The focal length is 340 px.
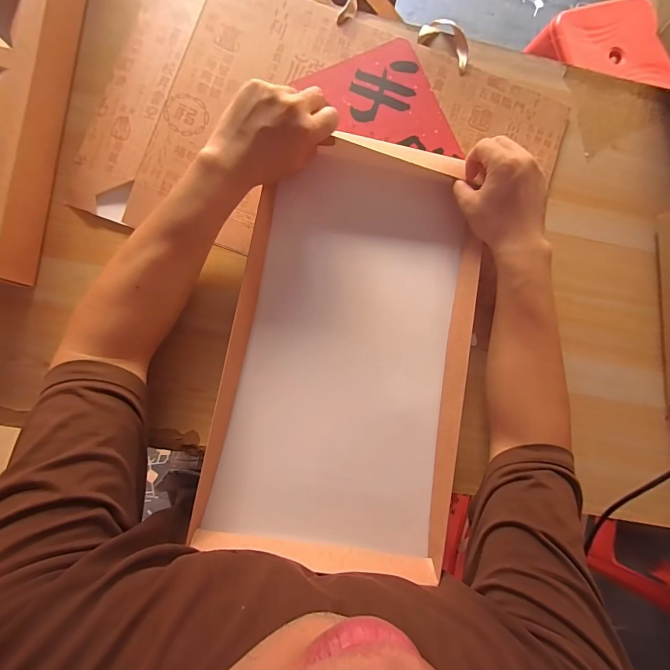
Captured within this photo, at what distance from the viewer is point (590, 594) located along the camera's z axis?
0.257 meters

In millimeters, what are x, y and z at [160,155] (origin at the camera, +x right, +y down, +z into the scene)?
(-211, -217, 413)

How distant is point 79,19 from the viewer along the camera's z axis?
1.370 ft

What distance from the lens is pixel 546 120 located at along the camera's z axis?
0.467 m

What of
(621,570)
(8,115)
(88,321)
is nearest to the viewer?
(88,321)

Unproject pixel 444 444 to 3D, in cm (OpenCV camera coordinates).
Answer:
(13.1, 13.1, 40.8)

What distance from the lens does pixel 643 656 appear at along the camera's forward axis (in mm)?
1207

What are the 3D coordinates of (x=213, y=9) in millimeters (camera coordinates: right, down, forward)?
(-153, -408, 429)

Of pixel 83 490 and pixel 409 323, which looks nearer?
pixel 83 490

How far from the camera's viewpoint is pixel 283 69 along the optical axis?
1.442ft

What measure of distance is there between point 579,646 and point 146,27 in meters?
0.731

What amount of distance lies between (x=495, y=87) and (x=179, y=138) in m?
0.417

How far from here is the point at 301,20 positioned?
443 millimetres

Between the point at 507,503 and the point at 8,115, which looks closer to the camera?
the point at 507,503

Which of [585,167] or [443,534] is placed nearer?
[443,534]

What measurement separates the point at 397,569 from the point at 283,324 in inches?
12.42

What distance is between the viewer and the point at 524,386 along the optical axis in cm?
36.6

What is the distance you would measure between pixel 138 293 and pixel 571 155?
22.46 inches

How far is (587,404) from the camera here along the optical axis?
463mm

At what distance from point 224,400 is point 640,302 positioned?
55.5 cm

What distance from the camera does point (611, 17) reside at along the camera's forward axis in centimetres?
82.2

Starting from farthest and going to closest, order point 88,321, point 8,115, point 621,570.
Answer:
point 621,570, point 8,115, point 88,321

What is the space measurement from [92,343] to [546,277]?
1.519 feet
